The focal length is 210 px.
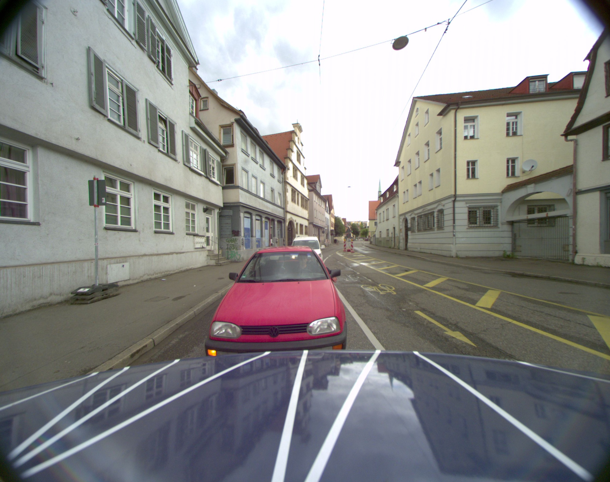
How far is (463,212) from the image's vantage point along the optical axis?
15454 millimetres

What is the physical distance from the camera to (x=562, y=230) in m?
14.7

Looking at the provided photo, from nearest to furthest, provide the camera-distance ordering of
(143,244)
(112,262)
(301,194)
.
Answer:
(112,262) < (143,244) < (301,194)

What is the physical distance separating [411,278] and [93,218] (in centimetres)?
1059

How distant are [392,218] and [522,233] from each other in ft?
53.9

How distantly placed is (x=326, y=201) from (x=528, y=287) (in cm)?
4257

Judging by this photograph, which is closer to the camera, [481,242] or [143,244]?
[143,244]

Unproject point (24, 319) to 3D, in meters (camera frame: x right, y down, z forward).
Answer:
(-5.64, 1.52, 4.29)

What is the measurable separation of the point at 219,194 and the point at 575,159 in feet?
61.8

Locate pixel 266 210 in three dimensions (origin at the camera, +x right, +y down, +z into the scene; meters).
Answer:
(-3.46, -2.84, 18.84)

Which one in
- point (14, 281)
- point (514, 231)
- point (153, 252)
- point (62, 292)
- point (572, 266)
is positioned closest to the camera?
point (14, 281)

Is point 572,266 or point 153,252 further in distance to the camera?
point 572,266

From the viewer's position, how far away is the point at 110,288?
6.17m

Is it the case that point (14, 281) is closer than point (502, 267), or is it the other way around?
point (14, 281)

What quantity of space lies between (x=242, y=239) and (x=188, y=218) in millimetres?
4247

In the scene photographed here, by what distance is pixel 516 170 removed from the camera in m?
14.9

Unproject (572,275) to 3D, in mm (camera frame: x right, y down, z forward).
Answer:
(10800, 1286, 8694)

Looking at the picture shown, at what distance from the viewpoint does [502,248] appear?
15.1m

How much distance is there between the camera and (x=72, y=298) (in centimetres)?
514

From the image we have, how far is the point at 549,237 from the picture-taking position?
14.8 m

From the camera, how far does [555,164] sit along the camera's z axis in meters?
14.4

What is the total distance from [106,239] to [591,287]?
593 inches

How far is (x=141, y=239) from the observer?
747cm
